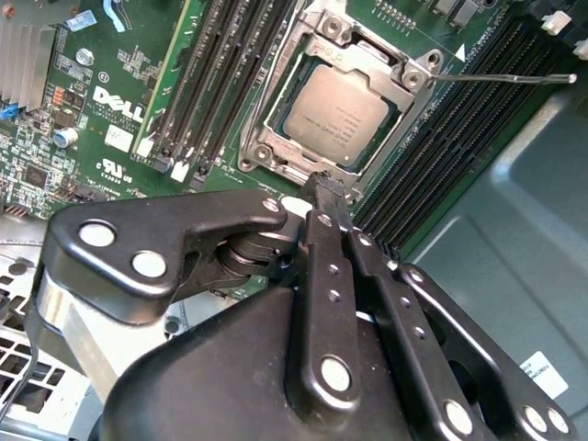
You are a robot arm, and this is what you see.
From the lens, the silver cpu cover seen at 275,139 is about 18.9 cm away.
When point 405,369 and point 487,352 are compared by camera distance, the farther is point 487,352.
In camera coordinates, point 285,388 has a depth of 6.2 cm.
